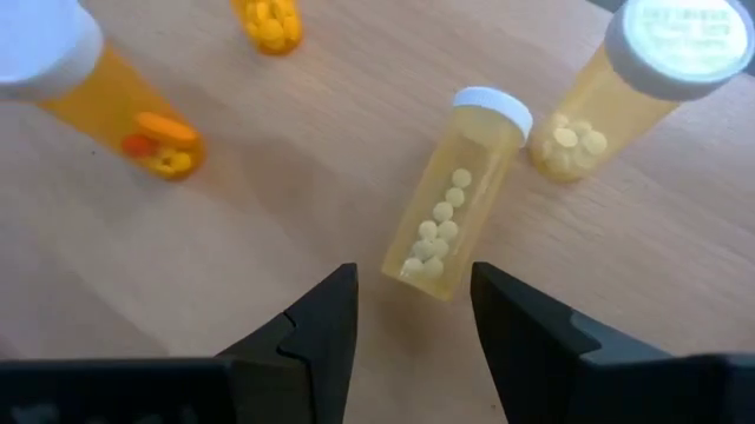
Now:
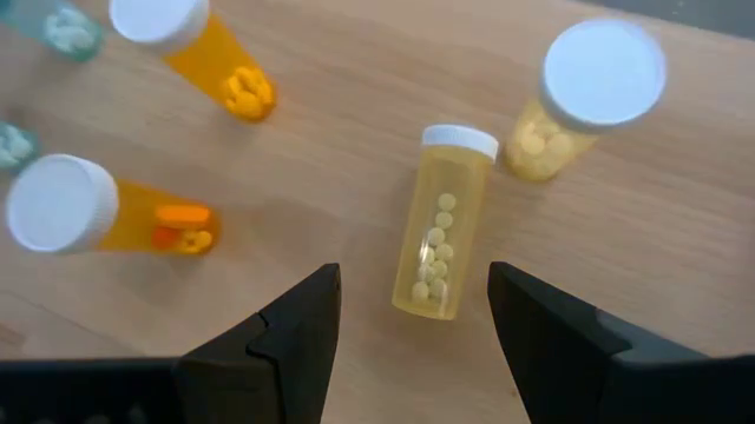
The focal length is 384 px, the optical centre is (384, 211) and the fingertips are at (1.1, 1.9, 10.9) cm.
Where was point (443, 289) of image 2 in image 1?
[439, 270]
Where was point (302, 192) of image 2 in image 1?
[306, 139]
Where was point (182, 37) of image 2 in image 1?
out of view
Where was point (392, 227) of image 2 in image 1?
[395, 197]
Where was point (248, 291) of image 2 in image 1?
[220, 235]
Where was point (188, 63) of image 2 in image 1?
out of view
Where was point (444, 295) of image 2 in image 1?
[438, 276]
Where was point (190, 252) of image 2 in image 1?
[163, 172]
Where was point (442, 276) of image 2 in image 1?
[441, 256]
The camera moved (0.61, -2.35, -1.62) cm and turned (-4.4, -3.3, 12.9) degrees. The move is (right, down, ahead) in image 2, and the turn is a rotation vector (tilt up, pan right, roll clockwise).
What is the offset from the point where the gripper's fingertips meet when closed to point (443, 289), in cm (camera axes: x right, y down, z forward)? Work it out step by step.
In image 1: (439, 270)
Lens distortion: small
With the camera's turn undone = (439, 270) rotated by (4.4, 3.3, -12.9) degrees = (470, 225)
Parallax in y = 225 - 289 = -64 px
Pixels from centre = 225 - 211 = 14 px
Depth = (focal length * move down - pixels from centre * move ahead) / parallax = (384 * (-2.35) - 14 * (-1.62)) / (-64) = (-902.4 - (-22.68)) / (-64) = -879.72 / (-64) = 13.7 cm
Right of the camera = (x - centre x) * depth / focal length = (443 - 384) * 13.7 / 384 = 2.1 cm
Down from the camera = (y - centre y) * depth / focal length = (289 - 211) * 13.7 / 384 = 2.8 cm
From the fingertips = (right, down, depth) - fingertips = (2.1, 2.8, 13.7) - (1.1, 1.9, 10.9) = (1.0, 0.9, 2.8) cm
Between the fingers? no
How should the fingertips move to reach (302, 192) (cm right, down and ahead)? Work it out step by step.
In image 1: (306, 139)
Lens distortion: small
With the camera's turn undone = (306, 139) rotated by (4.4, 3.3, -12.9) degrees = (310, 126)
Parallax in y = 126 - 192 = -66 px
Pixels from centre = 126 - 211 = -85 px
Depth = (focal length * move down - pixels from centre * move ahead) / parallax = (384 * (-2.35) - (-85) * (-1.62)) / (-66) = (-902.4 - 137.7) / (-66) = -1040.1 / (-66) = 15.8 cm
Right of the camera = (x - centre x) * depth / focal length = (302 - 384) * 15.8 / 384 = -3.4 cm
Down from the camera = (y - centre y) * depth / focal length = (192 - 211) * 15.8 / 384 = -0.8 cm
From the fingertips = (right, down, depth) - fingertips = (-3.4, -0.8, 15.8) - (1.1, 1.9, 10.9) = (-4.5, -2.7, 4.9) cm
Between the fingers? no
